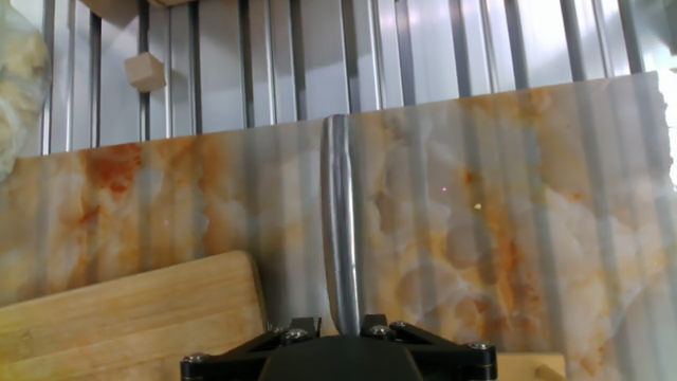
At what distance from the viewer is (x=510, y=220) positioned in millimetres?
329

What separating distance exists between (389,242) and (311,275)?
6.0 cm

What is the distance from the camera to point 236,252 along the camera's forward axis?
1.075 feet

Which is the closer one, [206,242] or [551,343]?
[551,343]

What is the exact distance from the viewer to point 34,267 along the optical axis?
0.355 metres

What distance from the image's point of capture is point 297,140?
353 mm

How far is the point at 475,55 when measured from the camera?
35.1 centimetres

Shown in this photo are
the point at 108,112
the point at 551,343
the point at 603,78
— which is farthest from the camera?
the point at 108,112

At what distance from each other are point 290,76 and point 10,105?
8.07 inches

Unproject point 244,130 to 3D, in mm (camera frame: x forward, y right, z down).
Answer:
(358, -73, -50)

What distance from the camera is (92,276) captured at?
35.0cm

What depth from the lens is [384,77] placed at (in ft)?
1.164

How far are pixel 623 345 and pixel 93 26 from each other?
45.3 cm

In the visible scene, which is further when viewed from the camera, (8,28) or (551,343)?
(8,28)

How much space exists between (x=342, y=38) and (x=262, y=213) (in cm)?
14.5

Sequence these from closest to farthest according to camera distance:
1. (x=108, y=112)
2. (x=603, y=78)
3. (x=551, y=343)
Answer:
(x=551, y=343) → (x=603, y=78) → (x=108, y=112)

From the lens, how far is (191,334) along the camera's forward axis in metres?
0.320

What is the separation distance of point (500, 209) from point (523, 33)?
0.429 ft

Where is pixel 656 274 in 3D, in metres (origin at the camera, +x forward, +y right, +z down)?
(0.316, 0.207, 0.051)

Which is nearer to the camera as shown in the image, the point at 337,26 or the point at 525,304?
the point at 525,304

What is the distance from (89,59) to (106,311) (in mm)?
198

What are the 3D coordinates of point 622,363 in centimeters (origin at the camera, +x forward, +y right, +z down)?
(30.9, 18.1, 10.7)

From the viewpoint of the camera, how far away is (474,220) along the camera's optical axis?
1.088 ft
